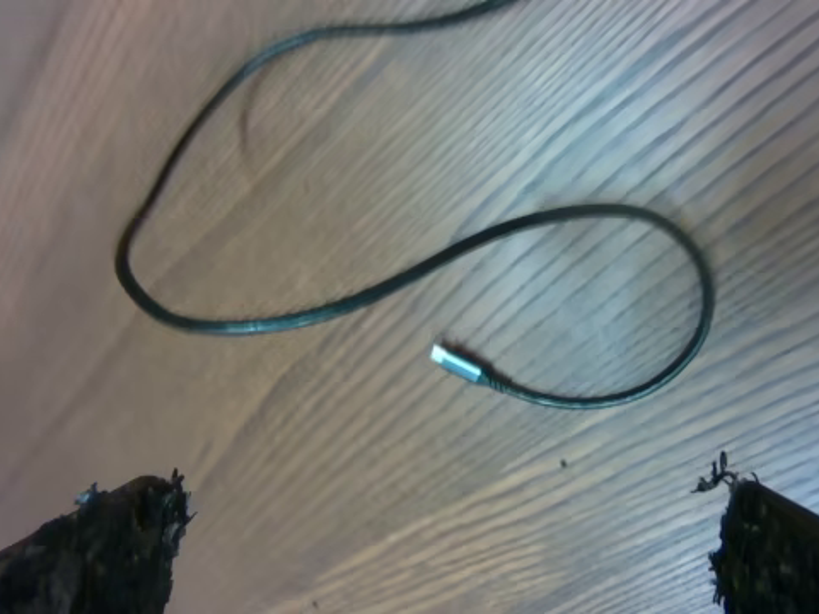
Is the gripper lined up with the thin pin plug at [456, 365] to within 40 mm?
No.
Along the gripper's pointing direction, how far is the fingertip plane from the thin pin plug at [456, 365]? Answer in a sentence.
The thin pin plug at [456, 365] is 180 mm ahead.
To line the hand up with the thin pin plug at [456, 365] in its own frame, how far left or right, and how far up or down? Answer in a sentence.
The alignment correction needed for the thin pin plug at [456, 365] in the tool frame is 2 mm to the left and 80 mm down.
